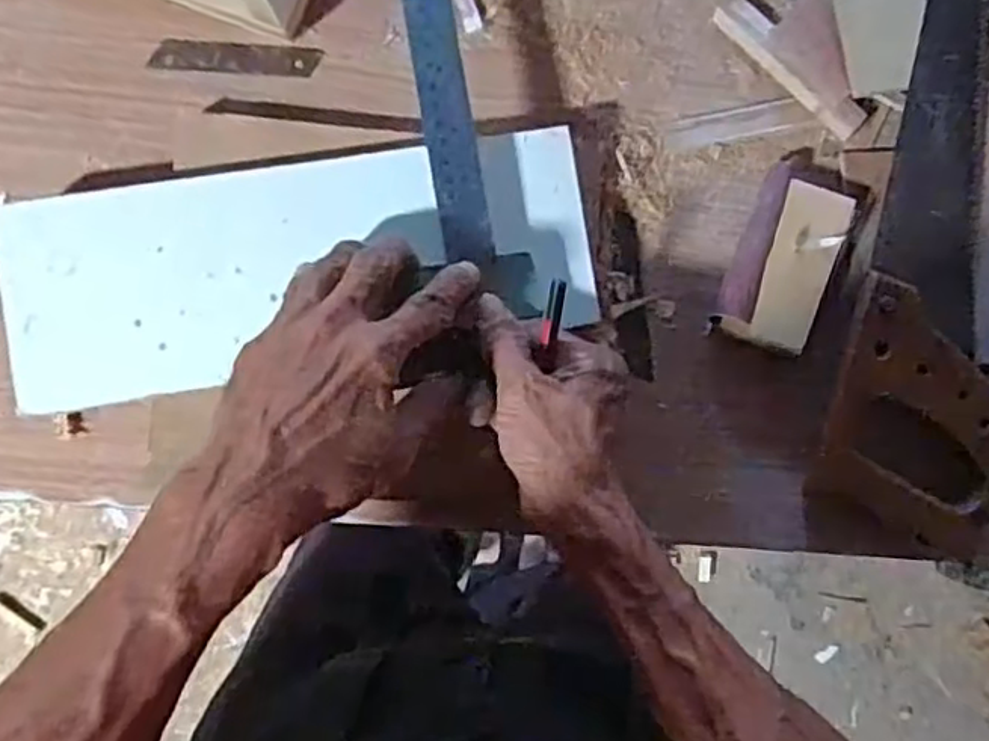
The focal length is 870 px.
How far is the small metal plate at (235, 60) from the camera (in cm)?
49.7
